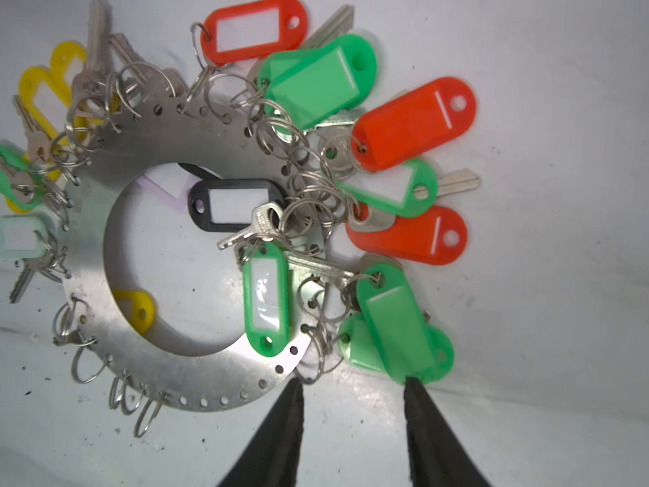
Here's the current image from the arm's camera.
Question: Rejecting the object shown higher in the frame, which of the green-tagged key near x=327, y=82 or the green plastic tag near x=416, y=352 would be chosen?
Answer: The green plastic tag

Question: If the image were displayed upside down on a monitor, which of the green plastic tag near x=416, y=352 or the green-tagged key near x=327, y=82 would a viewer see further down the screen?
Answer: The green-tagged key

